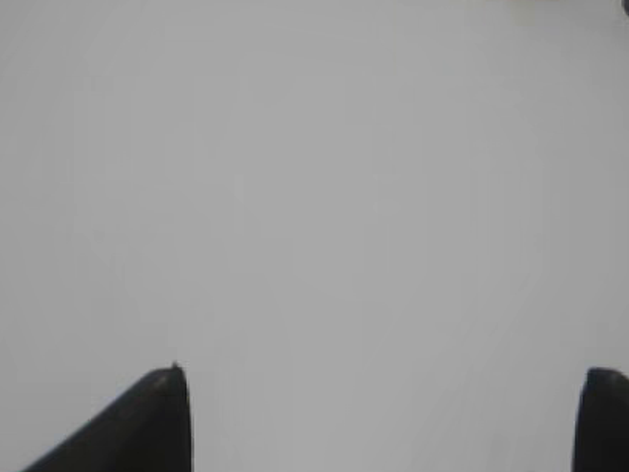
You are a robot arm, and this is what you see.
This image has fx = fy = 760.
Operator: Give me the depth of the surface at [181, 449]. Give it in cm. Number only.
Robot: 11.6
Operator: Which is at a greater distance from the camera, the surface at [230, 68] or the surface at [437, 434]?
Robot: surface at [230, 68]
Operator: which is deeper the surface at [390, 469] or the surface at [276, 102]
Robot: surface at [276, 102]
Operator: If I'm looking through this camera, how far away is the surface at [363, 45] in cm? Number only.
Robot: 47.3
Operator: Let me know the depth of the surface at [0, 357]. Give it in cm. Number only.
Robot: 35.4
Operator: Tell me how far it is between the surface at [0, 357] and the surface at [230, 68]. Give it in cm. Number only.
Robot: 21.2
